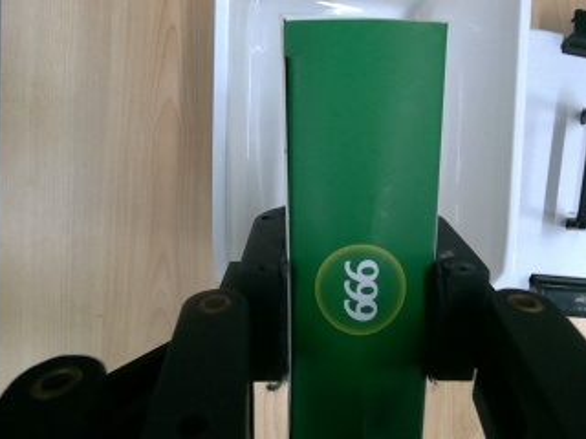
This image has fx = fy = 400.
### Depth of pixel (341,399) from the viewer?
8.4cm

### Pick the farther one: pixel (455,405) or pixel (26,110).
pixel (455,405)

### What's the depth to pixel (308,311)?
8.1cm

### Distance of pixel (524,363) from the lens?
5.6cm

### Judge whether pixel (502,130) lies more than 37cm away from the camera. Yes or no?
no

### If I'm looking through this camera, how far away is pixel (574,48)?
33.0cm

